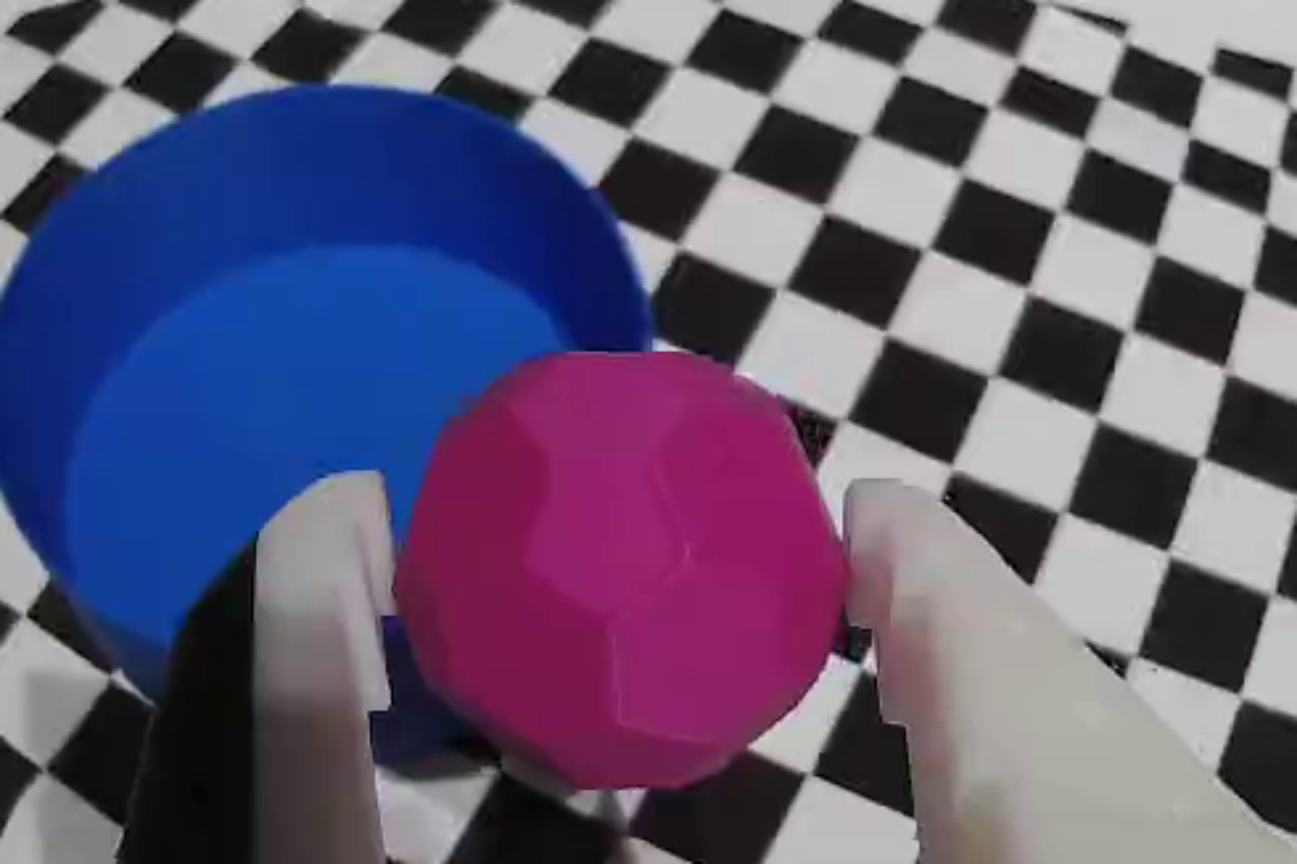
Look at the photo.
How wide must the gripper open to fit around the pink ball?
I'd say 3.8 centimeters.
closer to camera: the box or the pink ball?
It's the pink ball.
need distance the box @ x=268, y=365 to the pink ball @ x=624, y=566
Roughly 14.9 centimeters.
